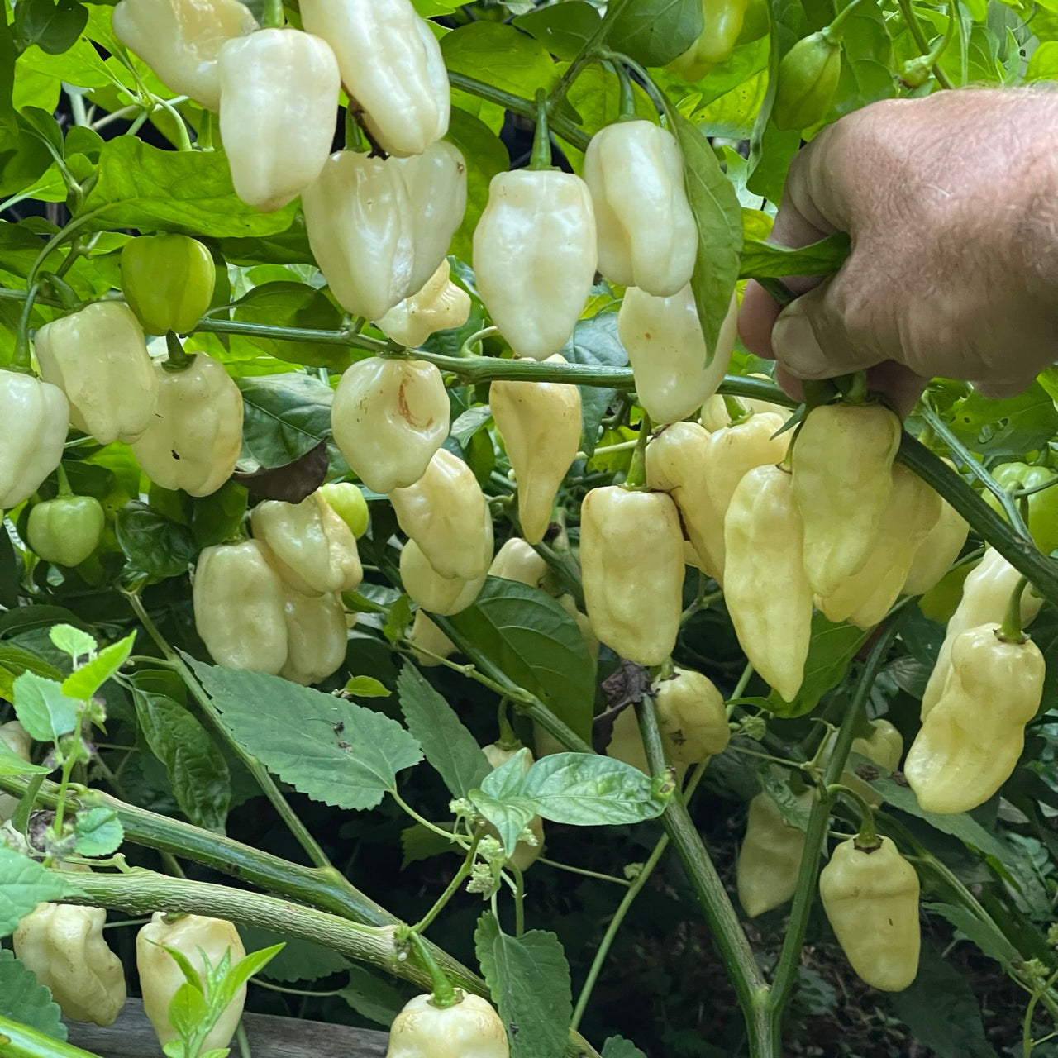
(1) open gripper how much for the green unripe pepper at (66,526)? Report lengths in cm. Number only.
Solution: 2.5
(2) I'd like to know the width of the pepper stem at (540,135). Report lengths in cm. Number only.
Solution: 0.4
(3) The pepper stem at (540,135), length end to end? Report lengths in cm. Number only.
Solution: 2.1
